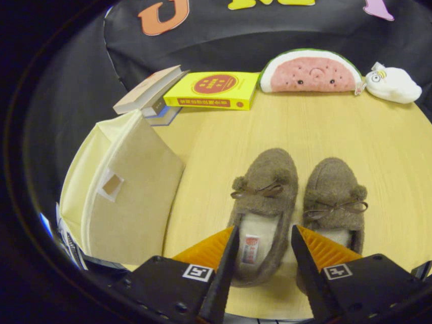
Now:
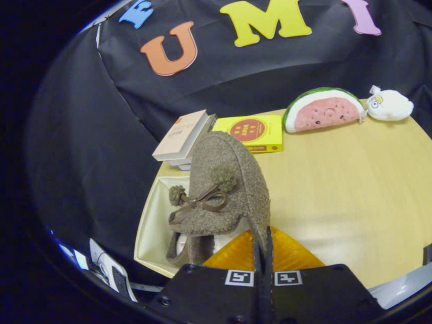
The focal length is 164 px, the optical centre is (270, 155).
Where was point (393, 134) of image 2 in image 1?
[394, 116]
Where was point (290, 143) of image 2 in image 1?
[263, 103]
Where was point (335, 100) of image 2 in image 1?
[326, 61]
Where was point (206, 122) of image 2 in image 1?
[176, 76]
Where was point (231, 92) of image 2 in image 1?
[214, 52]
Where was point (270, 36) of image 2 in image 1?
[268, 2]
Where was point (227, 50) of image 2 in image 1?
[218, 12]
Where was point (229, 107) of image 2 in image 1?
[208, 66]
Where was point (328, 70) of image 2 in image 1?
[327, 41]
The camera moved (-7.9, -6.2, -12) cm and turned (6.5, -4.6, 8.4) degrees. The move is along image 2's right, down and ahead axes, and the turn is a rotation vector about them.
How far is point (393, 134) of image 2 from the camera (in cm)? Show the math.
Match in image 1: (394, 116)
Lens distortion: too large to triangulate
Depth ~ 47.9 cm
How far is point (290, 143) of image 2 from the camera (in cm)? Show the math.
Match in image 1: (263, 103)
Lens distortion: too large to triangulate
Depth ~ 56.8 cm
